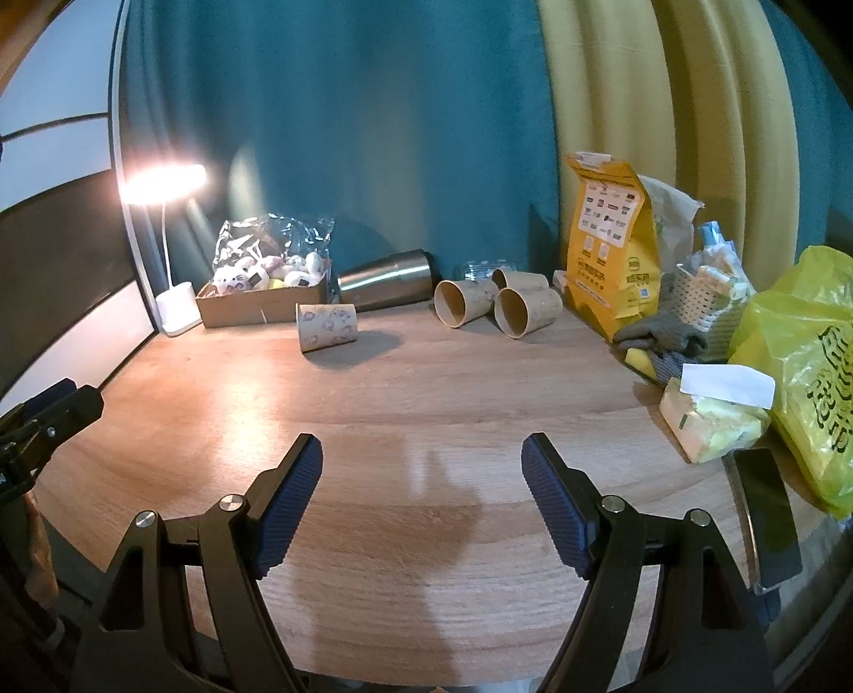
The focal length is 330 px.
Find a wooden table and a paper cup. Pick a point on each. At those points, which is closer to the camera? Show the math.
Wooden table: at (426, 426), depth: about 32.7 cm
Paper cup: at (327, 327), depth: about 43.4 cm
Depths: 32.7 < 43.4
Answer: wooden table
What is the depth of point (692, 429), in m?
0.232
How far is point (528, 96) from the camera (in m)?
0.427
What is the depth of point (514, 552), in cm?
20.6
